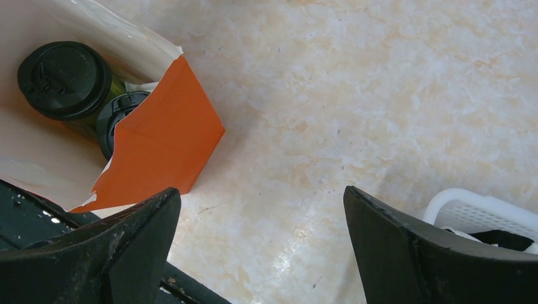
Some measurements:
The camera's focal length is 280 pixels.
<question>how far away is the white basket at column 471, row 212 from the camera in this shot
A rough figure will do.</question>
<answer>Close to 13 in.</answer>
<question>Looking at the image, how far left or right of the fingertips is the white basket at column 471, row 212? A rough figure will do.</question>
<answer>10 in to the right or so.</answer>
